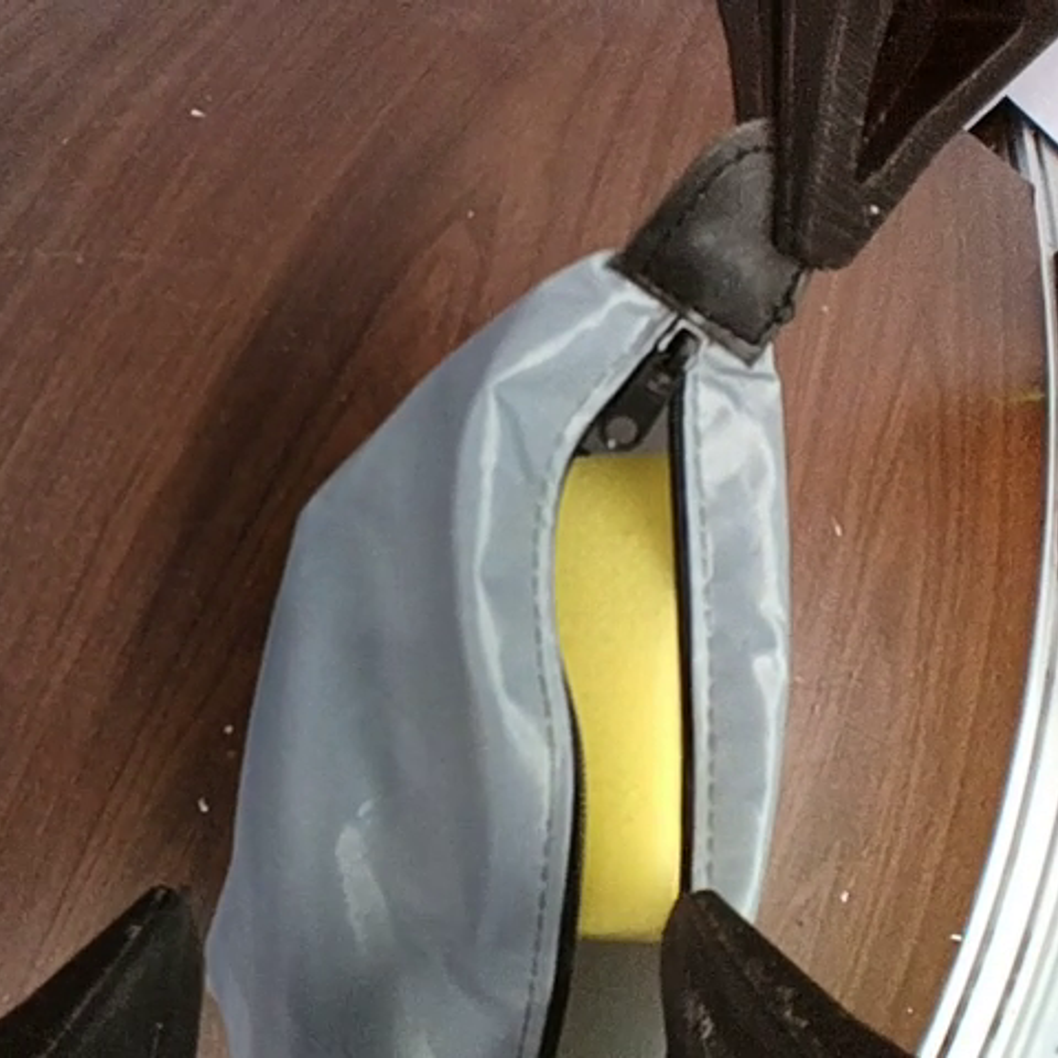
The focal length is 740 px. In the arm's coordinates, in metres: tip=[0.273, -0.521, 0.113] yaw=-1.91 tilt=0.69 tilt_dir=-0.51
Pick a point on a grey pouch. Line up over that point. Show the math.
Grey pouch: at (397, 915)
Where the gripper would land: (426, 924)
Offset right in the picture ≈ -0.003 m
Offset up in the picture ≈ 0.000 m
Picture right, in the arm's axes = (cos(yaw), sin(yaw)) = (cos(-1.91), sin(-1.91)) = (-0.333, -0.943)
Picture up, in the arm's axes = (-sin(yaw), cos(yaw)) = (0.943, -0.333)
Move = offset right × picture right + offset up × picture up = -0.003 × (-0.333, -0.943) + 0.000 × (0.943, -0.333) = (0.001, 0.003) m
Target = tip + move = (0.273, -0.521) + (0.001, 0.003) = (0.274, -0.518) m
Length of the move = √(0.001² + 0.003²) = 0.003 m
Already lined up (within 0.02 m)? 0.003 < 0.02, so yes
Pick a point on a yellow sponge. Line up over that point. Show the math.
Yellow sponge: at (618, 607)
Where the gripper would land: (426, 924)
Offset right in the picture ≈ 0.030 m
Offset up in the picture ≈ 0.048 m
Picture right, in the arm's axes = (cos(yaw), sin(yaw)) = (cos(-1.91), sin(-1.91)) = (-0.333, -0.943)
Picture up, in the arm's axes = (-sin(yaw), cos(yaw)) = (0.943, -0.333)
Move = offset right × picture right + offset up × picture up = 0.030 × (-0.333, -0.943) + 0.048 × (0.943, -0.333) = (0.035, -0.044) m
Target = tip + move = (0.273, -0.521) + (0.035, -0.044) = (0.308, -0.565) m
Length of the move = √(0.035² + (-0.044)²) = 0.056 m
Already lined up (within 0.02 m)? 0.056 ≥ 0.02, so no
